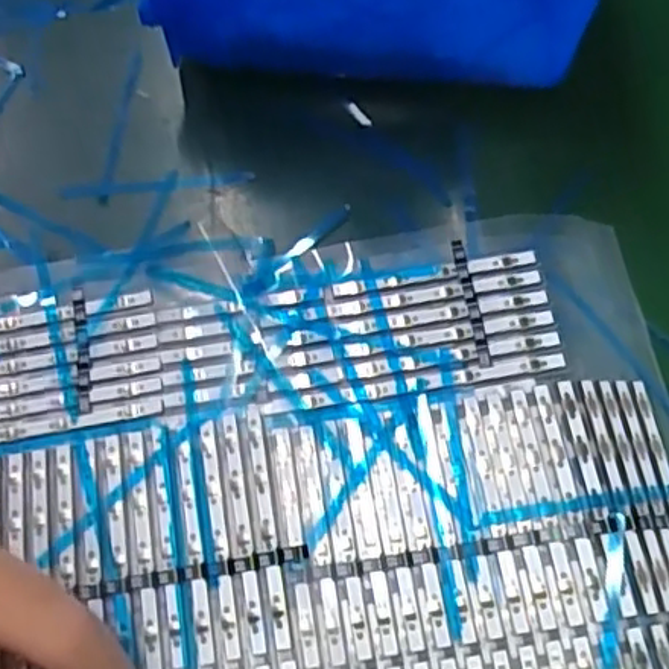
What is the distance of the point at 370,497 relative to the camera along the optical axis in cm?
23.0

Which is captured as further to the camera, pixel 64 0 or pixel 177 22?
pixel 64 0

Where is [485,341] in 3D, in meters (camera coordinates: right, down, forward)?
(0.043, 0.002, 0.244)

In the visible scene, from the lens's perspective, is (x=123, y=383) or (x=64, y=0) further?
(x=64, y=0)

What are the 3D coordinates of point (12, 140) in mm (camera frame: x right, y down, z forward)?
(-107, -65, 278)

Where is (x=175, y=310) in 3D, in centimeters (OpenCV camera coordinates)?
(-4.7, -0.7, 24.9)

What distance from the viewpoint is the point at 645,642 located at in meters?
0.21

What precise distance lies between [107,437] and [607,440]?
0.14 m

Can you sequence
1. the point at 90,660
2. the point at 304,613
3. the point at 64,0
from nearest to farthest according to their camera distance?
1. the point at 90,660
2. the point at 304,613
3. the point at 64,0

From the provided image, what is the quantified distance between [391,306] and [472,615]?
3.38 inches

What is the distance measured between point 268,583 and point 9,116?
0.17 m

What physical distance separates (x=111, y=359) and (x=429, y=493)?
0.10 m

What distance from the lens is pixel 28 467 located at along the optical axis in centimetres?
23.4

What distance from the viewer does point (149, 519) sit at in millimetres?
228

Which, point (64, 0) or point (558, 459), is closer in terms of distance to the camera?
point (558, 459)

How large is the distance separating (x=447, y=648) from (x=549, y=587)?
1.16 inches

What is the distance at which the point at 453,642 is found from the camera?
217mm

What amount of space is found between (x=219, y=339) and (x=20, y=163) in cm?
9.4

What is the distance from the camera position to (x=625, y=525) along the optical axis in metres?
0.22

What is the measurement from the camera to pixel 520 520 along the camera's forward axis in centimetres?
22.4

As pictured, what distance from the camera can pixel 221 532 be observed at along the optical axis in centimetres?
22.5

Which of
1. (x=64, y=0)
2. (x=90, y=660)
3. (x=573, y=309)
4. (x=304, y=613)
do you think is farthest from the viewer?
(x=64, y=0)

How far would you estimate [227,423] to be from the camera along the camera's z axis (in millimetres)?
236
